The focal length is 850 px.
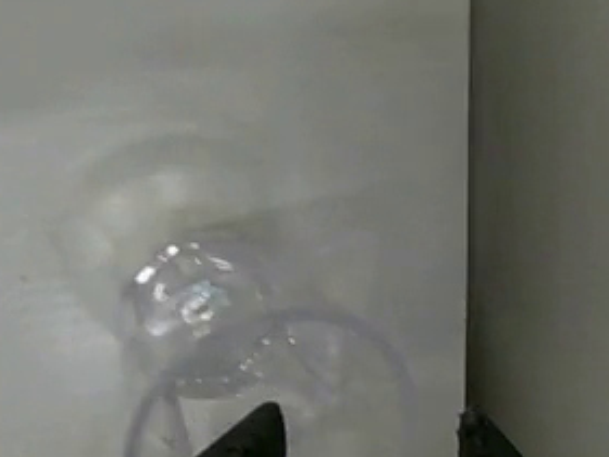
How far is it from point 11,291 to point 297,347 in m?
0.08

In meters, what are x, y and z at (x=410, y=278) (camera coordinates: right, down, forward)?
(0.033, 0.015, 0.258)

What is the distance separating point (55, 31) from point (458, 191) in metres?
0.12

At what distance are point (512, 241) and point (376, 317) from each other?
49 mm

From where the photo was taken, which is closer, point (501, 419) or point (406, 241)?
point (406, 241)

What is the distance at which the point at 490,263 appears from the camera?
270 mm

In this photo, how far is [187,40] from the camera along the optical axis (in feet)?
0.70

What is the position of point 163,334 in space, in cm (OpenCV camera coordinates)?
(-3.8, 3.0, 23.8)

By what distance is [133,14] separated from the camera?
0.21m

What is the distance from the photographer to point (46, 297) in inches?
8.82

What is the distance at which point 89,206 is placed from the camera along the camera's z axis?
0.22m

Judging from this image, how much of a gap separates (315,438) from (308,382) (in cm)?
2.1

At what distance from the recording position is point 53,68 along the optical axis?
0.21 meters

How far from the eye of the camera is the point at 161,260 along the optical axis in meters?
0.23

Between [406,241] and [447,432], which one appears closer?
[406,241]

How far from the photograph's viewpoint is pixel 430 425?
0.924 feet

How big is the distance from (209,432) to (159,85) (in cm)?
10.3

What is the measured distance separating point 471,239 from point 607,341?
0.179ft

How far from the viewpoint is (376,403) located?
0.889 ft

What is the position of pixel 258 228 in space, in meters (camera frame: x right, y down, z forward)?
(-0.012, 0.000, 0.237)
